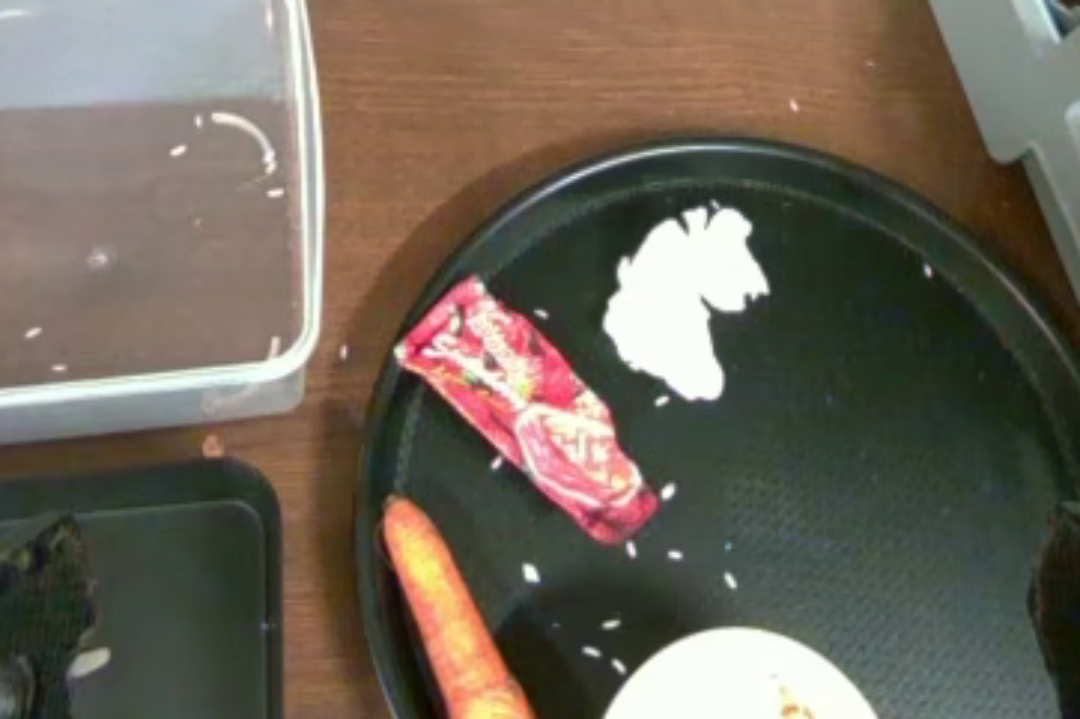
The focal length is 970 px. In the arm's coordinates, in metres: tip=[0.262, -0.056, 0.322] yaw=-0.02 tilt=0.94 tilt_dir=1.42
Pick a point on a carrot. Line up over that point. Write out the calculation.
Carrot: pixel (454, 636)
Where the gripper would land: (419, 675)
Offset right in the image ≈ 0.012 m
Offset up in the image ≈ 0.013 m
Image right, in the arm's axes = (cos(yaw), sin(yaw)) = (cos(-0.02), sin(-0.02)) = (1.000, -0.020)
Image up, in the arm's axes = (-sin(yaw), cos(yaw)) = (0.020, 1.000)
Move = offset right × image right + offset up × image up = 0.012 × (1.000, -0.020) + 0.013 × (0.020, 1.000) = (0.012, 0.013) m
New position = tip + move = (0.262, -0.056) + (0.012, 0.013) = (0.274, -0.043) m
Length of the move = √(0.012² + 0.013²) = 0.018 m
Lined up to begin with (within 0.02 m)? 0.018 < 0.02, so yes
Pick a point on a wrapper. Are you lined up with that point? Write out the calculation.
Wrapper: pixel (535, 407)
Where the gripper would land: (419, 675)
Offset right in the image ≈ 0.042 m
Offset up in the image ≈ 0.107 m
Image right, in the arm's axes = (cos(yaw), sin(yaw)) = (cos(-0.02), sin(-0.02)) = (1.000, -0.020)
Image up, in the arm's axes = (-sin(yaw), cos(yaw)) = (0.020, 1.000)
Move = offset right × image right + offset up × image up = 0.042 × (1.000, -0.020) + 0.107 × (0.020, 1.000) = (0.044, 0.106) m
New position = tip + move = (0.262, -0.056) + (0.044, 0.106) = (0.306, 0.050) m
Length of the move = √(0.044² + 0.106²) = 0.115 m
Lined up (within 0.02 m)? 0.115 ≥ 0.02, so no
